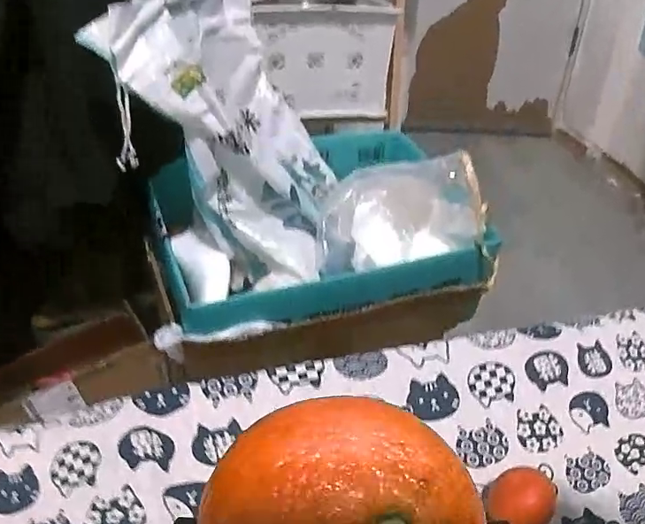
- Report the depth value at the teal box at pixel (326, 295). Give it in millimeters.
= 516
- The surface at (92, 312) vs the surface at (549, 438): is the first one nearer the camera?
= no
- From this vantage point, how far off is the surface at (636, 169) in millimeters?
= 1599
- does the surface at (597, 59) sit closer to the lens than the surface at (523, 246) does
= no
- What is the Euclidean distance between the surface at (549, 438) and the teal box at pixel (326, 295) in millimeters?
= 245
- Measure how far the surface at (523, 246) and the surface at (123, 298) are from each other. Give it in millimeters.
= 933
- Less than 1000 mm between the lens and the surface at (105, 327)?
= yes
